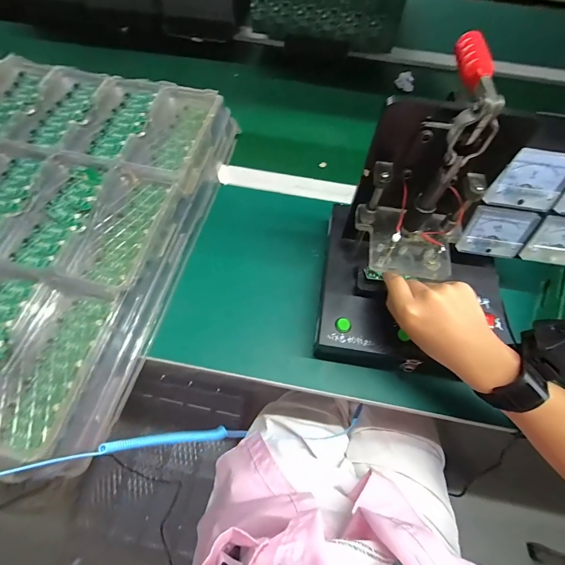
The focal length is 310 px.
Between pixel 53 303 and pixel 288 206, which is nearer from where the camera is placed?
pixel 53 303

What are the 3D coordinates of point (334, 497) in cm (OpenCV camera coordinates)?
(7.0, 29.3, 42.6)

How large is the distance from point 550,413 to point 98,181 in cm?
58.4

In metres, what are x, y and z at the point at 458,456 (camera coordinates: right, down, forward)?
(0.538, 0.530, 0.957)

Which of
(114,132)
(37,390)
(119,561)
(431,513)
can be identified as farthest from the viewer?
(119,561)

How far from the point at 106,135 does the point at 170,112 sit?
10.6 cm

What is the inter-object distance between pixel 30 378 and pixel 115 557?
0.870 meters

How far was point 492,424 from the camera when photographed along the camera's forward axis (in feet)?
1.184

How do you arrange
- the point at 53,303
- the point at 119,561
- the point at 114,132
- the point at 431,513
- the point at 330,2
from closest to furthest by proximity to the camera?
the point at 53,303 → the point at 431,513 → the point at 114,132 → the point at 330,2 → the point at 119,561

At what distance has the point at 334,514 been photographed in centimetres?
39.8

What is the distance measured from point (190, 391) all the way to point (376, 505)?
29.41 inches

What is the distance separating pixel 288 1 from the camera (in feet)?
2.110

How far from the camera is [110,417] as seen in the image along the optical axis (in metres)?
0.349

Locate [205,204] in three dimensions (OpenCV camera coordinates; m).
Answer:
(-0.119, -0.122, 0.487)

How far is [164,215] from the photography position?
403 mm

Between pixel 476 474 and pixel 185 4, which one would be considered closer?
pixel 185 4

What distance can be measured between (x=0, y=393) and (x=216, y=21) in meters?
0.803

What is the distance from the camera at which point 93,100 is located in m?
0.504

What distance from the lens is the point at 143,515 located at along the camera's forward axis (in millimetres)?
891

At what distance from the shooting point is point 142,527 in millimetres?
883

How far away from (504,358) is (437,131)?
204 mm

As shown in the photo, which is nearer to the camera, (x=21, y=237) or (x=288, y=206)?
(x=21, y=237)

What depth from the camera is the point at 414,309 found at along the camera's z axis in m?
0.285
